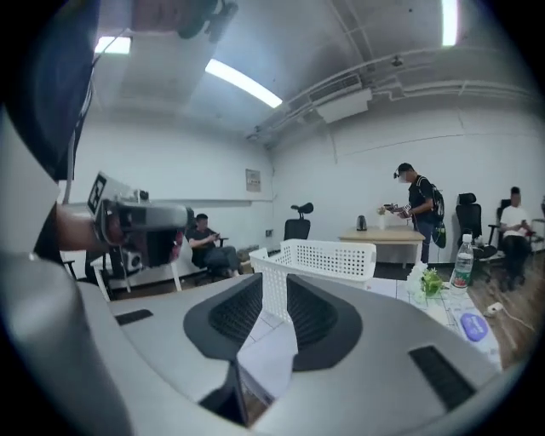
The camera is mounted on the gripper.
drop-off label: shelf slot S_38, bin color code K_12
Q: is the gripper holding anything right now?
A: doesn't look like it's gripping anything
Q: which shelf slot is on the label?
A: the label says shelf slot S_38.
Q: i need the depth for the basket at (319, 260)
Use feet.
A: 1.7 ft
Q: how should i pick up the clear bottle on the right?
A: grip it gently around the middle, keep it upright
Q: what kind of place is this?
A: an office-like room with white walls
